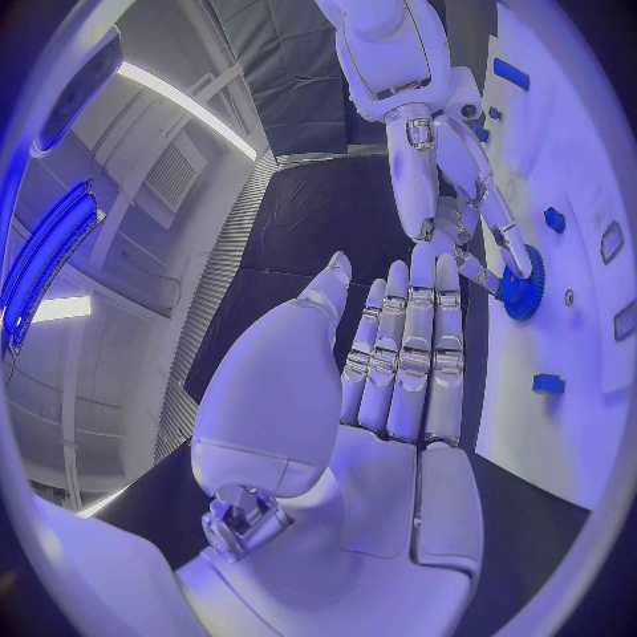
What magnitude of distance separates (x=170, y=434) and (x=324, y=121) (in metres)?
2.139

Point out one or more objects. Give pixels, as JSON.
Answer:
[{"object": "gear", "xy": [522, 291]}]

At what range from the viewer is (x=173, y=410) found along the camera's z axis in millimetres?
1062

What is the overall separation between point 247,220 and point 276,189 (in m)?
0.317

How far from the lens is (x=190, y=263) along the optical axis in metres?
1.469

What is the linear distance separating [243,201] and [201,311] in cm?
89.6

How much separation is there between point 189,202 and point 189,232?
38.9 centimetres

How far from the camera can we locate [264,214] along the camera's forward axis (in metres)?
1.209

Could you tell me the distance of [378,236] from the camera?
803 mm

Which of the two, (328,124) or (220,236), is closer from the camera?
(328,124)

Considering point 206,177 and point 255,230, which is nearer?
point 255,230

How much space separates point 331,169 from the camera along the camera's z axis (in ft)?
3.489

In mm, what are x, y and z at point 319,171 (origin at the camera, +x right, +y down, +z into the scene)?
(-17, -827, 1101)

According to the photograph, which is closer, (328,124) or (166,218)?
(328,124)

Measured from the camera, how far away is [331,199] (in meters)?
0.981

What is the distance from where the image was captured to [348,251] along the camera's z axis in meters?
0.846

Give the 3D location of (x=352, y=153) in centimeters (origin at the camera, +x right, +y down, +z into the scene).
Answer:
(21.3, -92.8, 104.5)

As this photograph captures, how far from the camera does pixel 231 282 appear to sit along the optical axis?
46.05 inches
